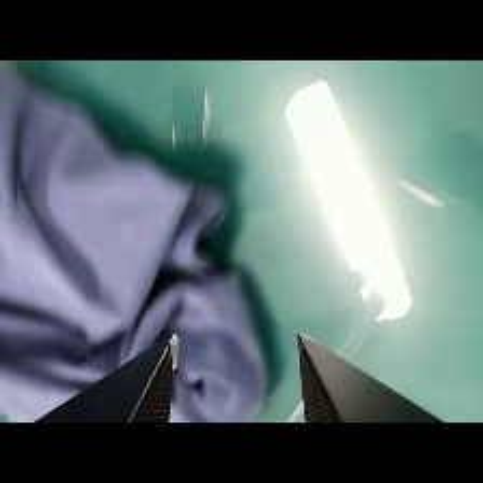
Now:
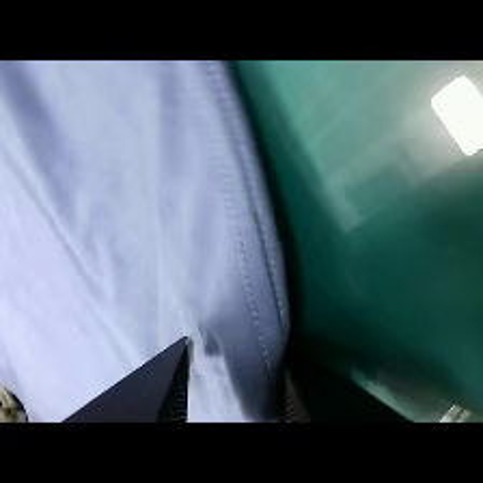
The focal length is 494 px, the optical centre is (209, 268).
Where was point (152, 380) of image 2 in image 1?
on the gripper
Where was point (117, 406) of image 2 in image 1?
on the gripper
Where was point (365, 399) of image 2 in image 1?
on the gripper
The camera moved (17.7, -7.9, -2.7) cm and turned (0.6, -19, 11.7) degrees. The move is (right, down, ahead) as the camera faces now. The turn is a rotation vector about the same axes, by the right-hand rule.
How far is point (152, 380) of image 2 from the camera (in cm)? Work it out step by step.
In image 1: it moves with the camera, so can't triangulate
Depth by eye ≈ 15.2 cm
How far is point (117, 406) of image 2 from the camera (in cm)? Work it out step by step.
In image 1: it moves with the camera, so can't triangulate
Depth by eye ≈ 13.5 cm
